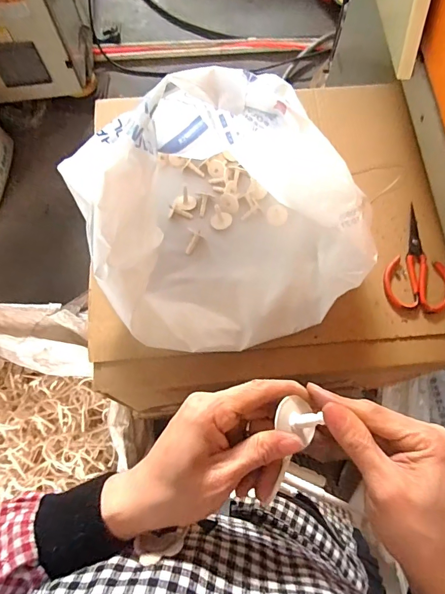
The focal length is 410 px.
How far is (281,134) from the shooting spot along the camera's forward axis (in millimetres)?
538

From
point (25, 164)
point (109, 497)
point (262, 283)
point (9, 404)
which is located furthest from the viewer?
point (25, 164)

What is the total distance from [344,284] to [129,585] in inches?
18.44

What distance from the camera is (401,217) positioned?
68.4 cm

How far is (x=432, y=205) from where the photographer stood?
26.78 inches

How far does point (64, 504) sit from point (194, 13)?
67.54 inches

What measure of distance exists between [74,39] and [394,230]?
1.09 meters

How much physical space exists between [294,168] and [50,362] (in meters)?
0.75

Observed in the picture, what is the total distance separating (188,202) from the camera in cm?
67.2

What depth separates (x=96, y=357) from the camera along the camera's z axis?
1.981ft

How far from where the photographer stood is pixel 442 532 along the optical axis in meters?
0.23

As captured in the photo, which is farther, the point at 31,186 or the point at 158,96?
the point at 31,186

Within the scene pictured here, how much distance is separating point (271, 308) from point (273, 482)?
0.36 meters

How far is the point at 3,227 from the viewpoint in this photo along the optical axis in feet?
5.04

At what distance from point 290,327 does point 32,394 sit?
0.81 m

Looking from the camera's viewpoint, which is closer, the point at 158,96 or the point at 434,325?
the point at 158,96

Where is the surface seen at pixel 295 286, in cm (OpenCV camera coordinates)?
(11.1, -1.6, 61.6)

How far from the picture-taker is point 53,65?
116.9cm

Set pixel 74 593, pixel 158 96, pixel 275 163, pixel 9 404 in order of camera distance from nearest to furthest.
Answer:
pixel 74 593
pixel 158 96
pixel 275 163
pixel 9 404

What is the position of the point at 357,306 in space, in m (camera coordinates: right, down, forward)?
(0.216, 0.014, 0.641)

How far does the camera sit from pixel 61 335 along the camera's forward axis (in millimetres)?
1056

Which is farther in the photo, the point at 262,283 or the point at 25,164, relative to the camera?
the point at 25,164

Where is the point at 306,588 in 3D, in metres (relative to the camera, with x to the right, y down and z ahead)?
(0.056, 0.192, 0.264)
